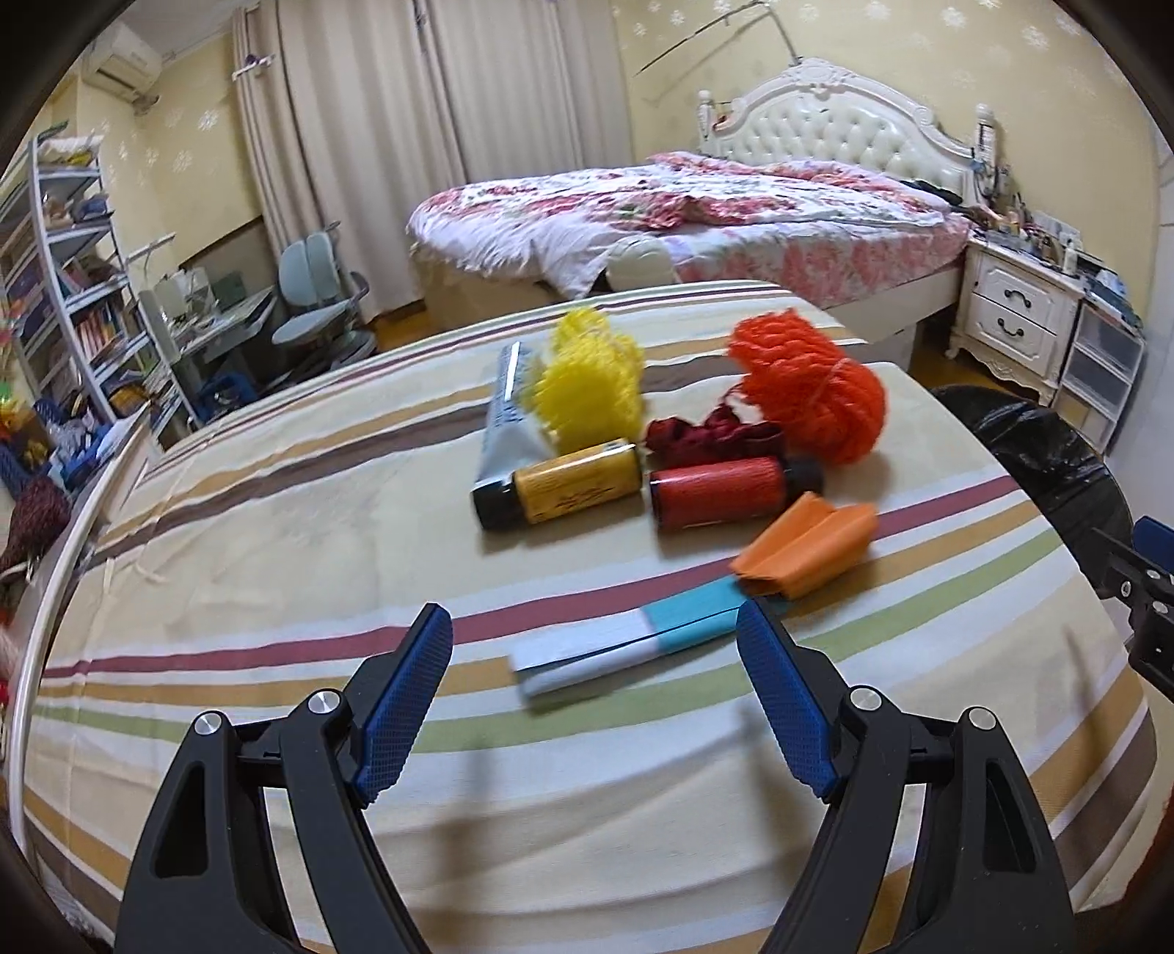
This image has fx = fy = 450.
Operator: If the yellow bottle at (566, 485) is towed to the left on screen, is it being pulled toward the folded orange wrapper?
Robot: No
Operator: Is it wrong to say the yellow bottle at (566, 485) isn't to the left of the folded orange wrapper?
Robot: Yes
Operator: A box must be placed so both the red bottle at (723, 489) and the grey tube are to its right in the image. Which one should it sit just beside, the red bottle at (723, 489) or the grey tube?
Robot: The grey tube
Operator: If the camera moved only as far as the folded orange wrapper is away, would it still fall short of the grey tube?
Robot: Yes
